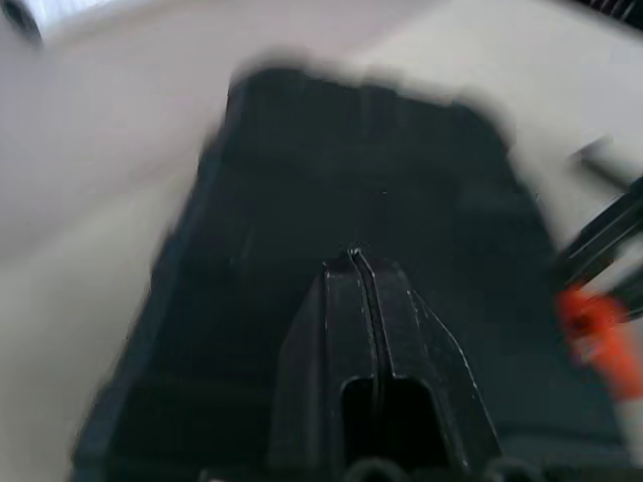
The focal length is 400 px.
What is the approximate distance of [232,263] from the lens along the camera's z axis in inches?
4.07

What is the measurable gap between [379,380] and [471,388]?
1.4cm

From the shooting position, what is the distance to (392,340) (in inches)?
2.43

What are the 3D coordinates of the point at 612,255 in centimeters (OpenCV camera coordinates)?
(10.3, 0.5, 14.0)

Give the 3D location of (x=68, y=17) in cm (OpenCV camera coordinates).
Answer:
(-13.7, -12.1, 21.5)

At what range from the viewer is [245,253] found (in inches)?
4.18

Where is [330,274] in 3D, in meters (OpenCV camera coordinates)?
(0.002, 0.006, 0.074)

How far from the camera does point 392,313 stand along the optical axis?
6.6 cm

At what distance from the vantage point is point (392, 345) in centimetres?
6.1

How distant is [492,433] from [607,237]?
121mm

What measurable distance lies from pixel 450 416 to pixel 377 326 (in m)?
0.017

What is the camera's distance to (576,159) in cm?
23.6

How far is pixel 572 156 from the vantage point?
0.776ft

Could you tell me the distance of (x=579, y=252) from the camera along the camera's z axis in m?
0.140

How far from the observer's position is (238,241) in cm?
10.9
